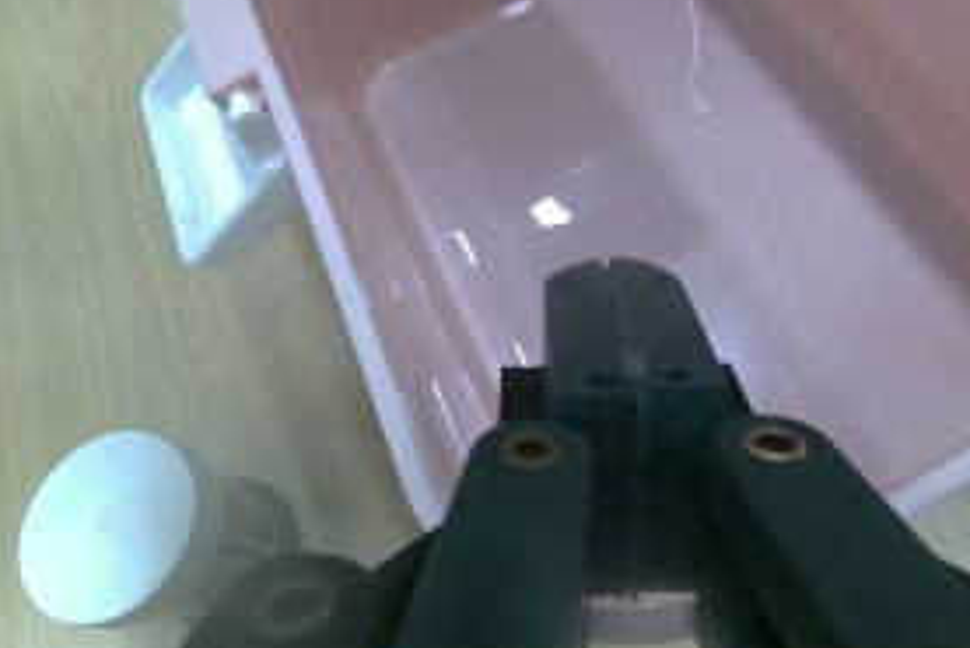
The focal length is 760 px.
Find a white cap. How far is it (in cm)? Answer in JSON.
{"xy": [124, 520], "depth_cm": 16.1}
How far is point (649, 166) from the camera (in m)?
0.243
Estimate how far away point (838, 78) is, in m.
0.245
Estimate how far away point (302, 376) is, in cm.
23.1
